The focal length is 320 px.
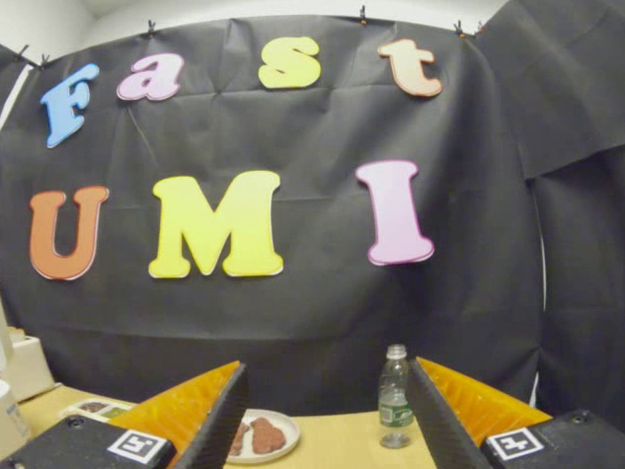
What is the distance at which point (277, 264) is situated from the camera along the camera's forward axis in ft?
2.630

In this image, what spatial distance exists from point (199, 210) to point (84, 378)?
2.191 ft

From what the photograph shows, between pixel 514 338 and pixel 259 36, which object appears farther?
pixel 259 36

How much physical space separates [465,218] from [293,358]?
0.636 m

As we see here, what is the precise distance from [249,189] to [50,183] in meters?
0.689

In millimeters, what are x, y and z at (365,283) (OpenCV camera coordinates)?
(135, 142, 792)

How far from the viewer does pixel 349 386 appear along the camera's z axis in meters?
0.741

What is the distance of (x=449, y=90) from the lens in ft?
2.971

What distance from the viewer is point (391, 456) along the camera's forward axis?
402 mm

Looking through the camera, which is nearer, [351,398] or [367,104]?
[351,398]

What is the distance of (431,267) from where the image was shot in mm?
815

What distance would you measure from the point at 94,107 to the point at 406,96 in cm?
107.3

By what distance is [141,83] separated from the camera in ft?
2.852

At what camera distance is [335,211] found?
84.4 cm

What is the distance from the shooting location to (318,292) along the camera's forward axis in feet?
2.579

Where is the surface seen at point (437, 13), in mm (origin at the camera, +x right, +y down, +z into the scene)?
(600, -1225, 1086)

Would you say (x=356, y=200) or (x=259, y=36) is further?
(x=259, y=36)
